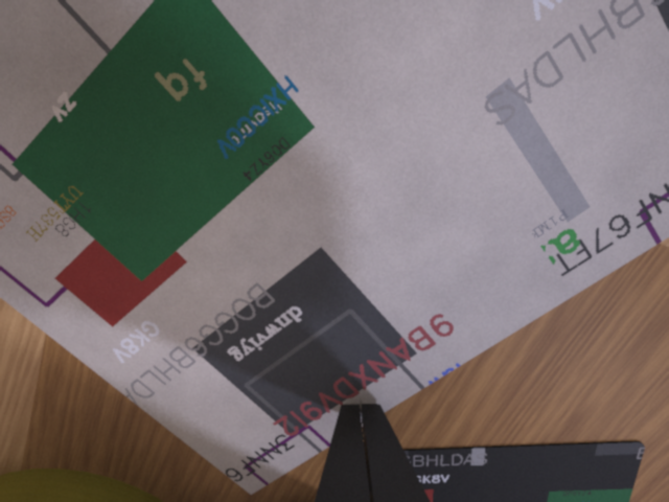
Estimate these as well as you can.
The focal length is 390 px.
more distant of the spot at (562, 75) / the spot at (236, 342) - The spot at (236, 342).
measured depth of the spot at (273, 10) - 8.9 centimeters.
measured distance the card at pixel (529, 472) to the spot at (292, 26) - 16.0 centimeters.
far object the spot at (329, 115) vs the card at pixel (529, 472) - The card at pixel (529, 472).
the spot at (292, 26) vs the spot at (271, 316) nearer camera - The spot at (292, 26).
3D distance between the spot at (271, 155) and the spot at (236, 342) - 5.9 centimeters.
